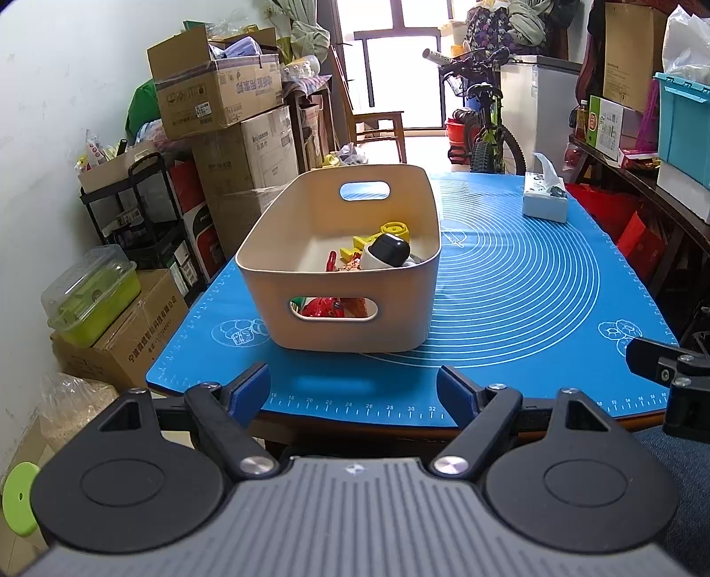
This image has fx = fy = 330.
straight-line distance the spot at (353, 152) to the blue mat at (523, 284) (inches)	69.6
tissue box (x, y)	(544, 202)
